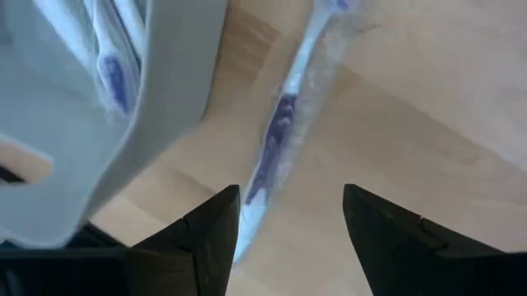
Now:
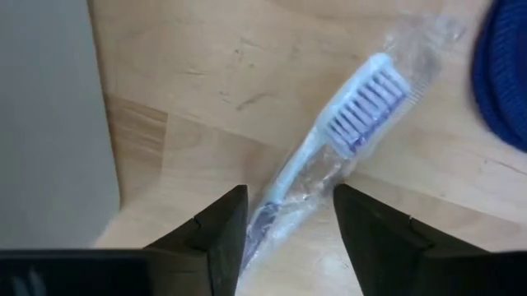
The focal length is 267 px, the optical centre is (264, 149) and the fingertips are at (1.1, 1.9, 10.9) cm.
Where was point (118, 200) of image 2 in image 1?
[203, 110]
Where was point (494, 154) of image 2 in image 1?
out of view
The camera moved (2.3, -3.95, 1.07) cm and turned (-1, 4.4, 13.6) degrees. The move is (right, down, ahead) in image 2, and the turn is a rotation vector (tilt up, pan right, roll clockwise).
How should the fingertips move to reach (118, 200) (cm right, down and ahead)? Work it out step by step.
Match in image 1: (203, 110)
Lens distortion: small
With the camera's turn undone = (203, 110) rotated by (1, -4.4, -13.6) degrees = (173, 123)
Shift in y = 123 - 200 = -77 px
Pixels from centre = 123 - 149 = -26 px
Depth = (focal length · move down - pixels from centre · move ahead) / shift = (267 · (-3.95) - (-26) · 1.07) / (-77) = (-1054.65 - (-27.82)) / (-77) = -1026.83 / (-77) = 13.3 cm
Right of the camera = (x - centre x) · depth / focal length = (118 - 264) · 13.3 / 267 = -7.3 cm
Down from the camera = (y - centre y) · depth / focal length = (200 - 149) · 13.3 / 267 = 2.5 cm
Offset = (right, down, depth) - fingertips = (-7.3, 2.5, 13.3) - (1.1, 1.9, 10.9) = (-8.4, 0.6, 2.4) cm
Between the fingers? no
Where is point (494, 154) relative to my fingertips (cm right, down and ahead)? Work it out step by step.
Match in image 1: out of view, so can't triangulate
Estimated depth ≈ 9.5 cm
Right of the camera = (x - centre x) · depth / focal length = (494 - 264) · 9.5 / 267 = 8.2 cm
Down from the camera = (y - centre y) · depth / focal length = (154 - 149) · 9.5 / 267 = 0.2 cm
Offset = (right, down, depth) - fingertips = (8.2, 0.2, 9.5) - (1.1, 1.9, 10.9) = (7.1, -1.7, -1.4) cm
Between the fingers? no
